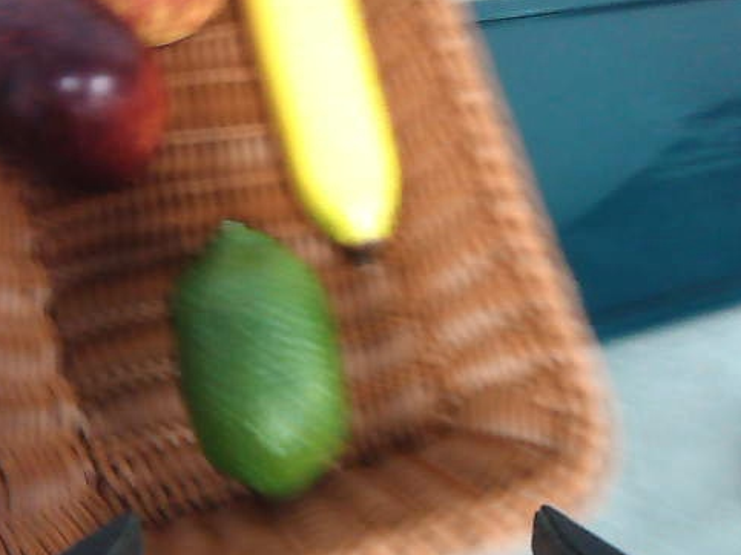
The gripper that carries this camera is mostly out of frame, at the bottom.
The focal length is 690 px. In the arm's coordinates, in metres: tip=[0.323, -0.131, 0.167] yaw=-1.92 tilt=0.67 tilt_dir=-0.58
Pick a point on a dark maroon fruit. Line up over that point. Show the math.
Dark maroon fruit: pixel (60, 85)
Spot straight below the gripper: (292, 547)
Error right in the image ≈ -0.073 m
Error up in the image ≈ 0.130 m
Image right, in the arm's axes = (cos(yaw), sin(yaw)) = (cos(-1.92), sin(-1.92)) = (-0.342, -0.940)
Image up, in the arm's axes = (-sin(yaw), cos(yaw)) = (0.940, -0.342)
Move = error right × image right + error up × image up = -0.073 × (-0.342, -0.940) + 0.130 × (0.940, -0.342) = (0.147, 0.024) m
New position = tip + move = (0.323, -0.131) + (0.147, 0.024) = (0.470, -0.107) m
Length of the move = √(0.147² + 0.024²) = 0.149 m
Already lined up (within 0.02 m)? 0.149 ≥ 0.02, so no
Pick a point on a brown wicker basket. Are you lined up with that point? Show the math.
Brown wicker basket: pixel (23, 292)
Spot straight below the gripper: (292, 547)
Error right in the image ≈ -0.089 m
Error up in the image ≈ 0.084 m
Image right, in the arm's axes = (cos(yaw), sin(yaw)) = (cos(-1.92), sin(-1.92)) = (-0.342, -0.940)
Image up, in the arm's axes = (-sin(yaw), cos(yaw)) = (0.940, -0.342)
Move = error right × image right + error up × image up = -0.089 × (-0.342, -0.940) + 0.084 × (0.940, -0.342) = (0.109, 0.055) m
New position = tip + move = (0.323, -0.131) + (0.109, 0.055) = (0.432, -0.076) m
Length of the move = √(0.109² + 0.055²) = 0.122 m
Lined up (within 0.02 m)? 0.122 ≥ 0.02, so no
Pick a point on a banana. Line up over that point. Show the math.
Banana: pixel (316, 59)
Spot straight below the gripper: (292, 547)
Error right in the image ≈ 0.006 m
Error up in the image ≈ 0.166 m
Image right, in the arm's axes = (cos(yaw), sin(yaw)) = (cos(-1.92), sin(-1.92)) = (-0.342, -0.940)
Image up, in the arm's axes = (-sin(yaw), cos(yaw)) = (0.940, -0.342)
Move = error right × image right + error up × image up = 0.006 × (-0.342, -0.940) + 0.166 × (0.940, -0.342) = (0.154, -0.062) m
New position = tip + move = (0.323, -0.131) + (0.154, -0.062) = (0.477, -0.193) m
Length of the move = √(0.154² + (-0.062)²) = 0.166 m
Already lined up (within 0.02 m)? 0.166 ≥ 0.02, so no
